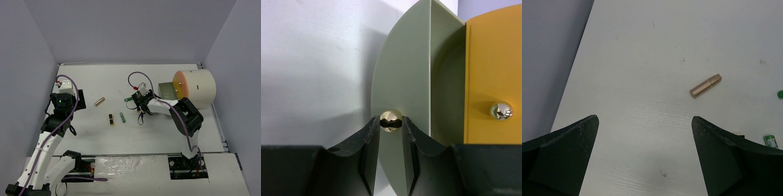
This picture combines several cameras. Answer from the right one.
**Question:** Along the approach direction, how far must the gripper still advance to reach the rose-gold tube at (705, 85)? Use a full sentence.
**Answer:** To be level with the rose-gold tube at (705, 85), the gripper must still advance 17.7 cm.

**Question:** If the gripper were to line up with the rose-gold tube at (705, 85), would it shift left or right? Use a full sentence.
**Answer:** The side of the gripper that the rose-gold tube at (705, 85) is on is the right.

